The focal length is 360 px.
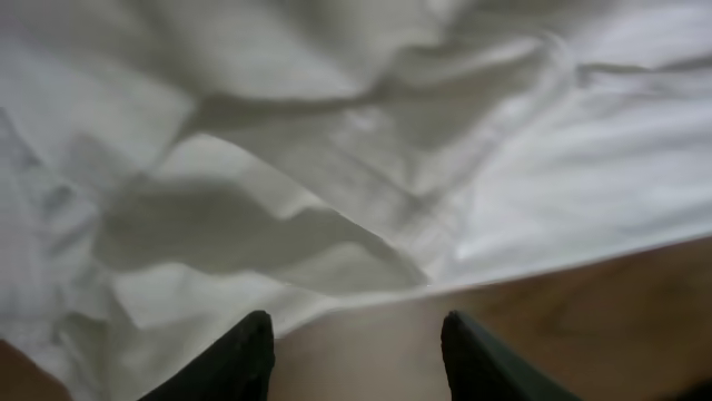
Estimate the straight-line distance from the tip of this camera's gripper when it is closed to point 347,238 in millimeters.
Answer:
79

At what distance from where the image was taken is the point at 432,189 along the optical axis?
0.558 feet

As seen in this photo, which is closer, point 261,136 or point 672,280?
point 261,136

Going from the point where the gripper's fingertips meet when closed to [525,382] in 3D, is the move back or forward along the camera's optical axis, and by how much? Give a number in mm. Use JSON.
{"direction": "back", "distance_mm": 37}

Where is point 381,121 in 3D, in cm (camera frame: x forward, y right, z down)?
(15.0, 0.9, -3.3)

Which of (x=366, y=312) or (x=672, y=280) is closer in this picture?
(x=366, y=312)

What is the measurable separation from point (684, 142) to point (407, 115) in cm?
15.8

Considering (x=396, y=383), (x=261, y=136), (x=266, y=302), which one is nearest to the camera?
(x=261, y=136)

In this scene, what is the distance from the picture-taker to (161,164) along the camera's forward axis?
0.459ft

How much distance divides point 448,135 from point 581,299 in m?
0.166

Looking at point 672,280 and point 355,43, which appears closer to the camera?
point 355,43

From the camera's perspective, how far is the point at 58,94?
12.3 centimetres

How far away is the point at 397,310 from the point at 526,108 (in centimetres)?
12.6

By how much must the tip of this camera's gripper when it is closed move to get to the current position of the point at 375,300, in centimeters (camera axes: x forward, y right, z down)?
(10.4, 1.0, 2.1)

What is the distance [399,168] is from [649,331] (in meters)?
0.262

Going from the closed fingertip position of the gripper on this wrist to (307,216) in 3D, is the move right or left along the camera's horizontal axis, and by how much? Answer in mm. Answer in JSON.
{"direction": "left", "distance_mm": 22}

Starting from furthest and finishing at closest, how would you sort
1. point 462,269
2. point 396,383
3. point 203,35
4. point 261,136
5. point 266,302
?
point 396,383 → point 462,269 → point 266,302 → point 261,136 → point 203,35

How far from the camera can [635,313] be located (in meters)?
0.261

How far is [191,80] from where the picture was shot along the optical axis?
128mm

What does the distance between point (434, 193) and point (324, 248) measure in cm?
5.8

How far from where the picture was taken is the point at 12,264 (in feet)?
0.486

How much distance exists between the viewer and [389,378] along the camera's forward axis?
0.773ft

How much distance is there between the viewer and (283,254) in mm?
169

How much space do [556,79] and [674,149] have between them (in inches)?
3.67

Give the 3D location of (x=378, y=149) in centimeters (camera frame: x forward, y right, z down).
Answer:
(15.5, 0.9, -2.2)

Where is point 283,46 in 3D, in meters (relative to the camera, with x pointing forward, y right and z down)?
(0.129, -0.027, -0.056)

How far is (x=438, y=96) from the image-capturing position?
14.9 cm
